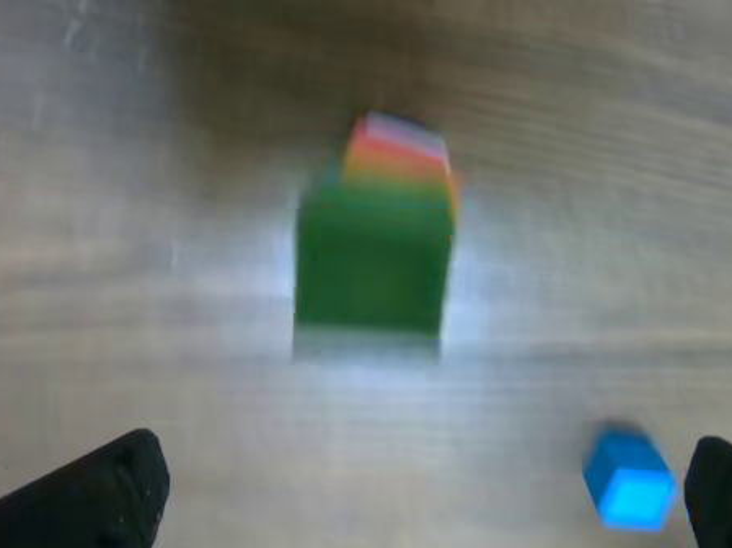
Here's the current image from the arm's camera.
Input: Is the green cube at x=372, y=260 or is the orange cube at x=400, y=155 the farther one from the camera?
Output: The orange cube.
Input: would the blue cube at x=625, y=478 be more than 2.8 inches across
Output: no
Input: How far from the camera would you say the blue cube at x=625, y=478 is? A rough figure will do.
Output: Somewhere near 9 inches.
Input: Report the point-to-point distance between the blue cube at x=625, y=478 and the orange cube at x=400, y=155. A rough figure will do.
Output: They're about 6 inches apart.
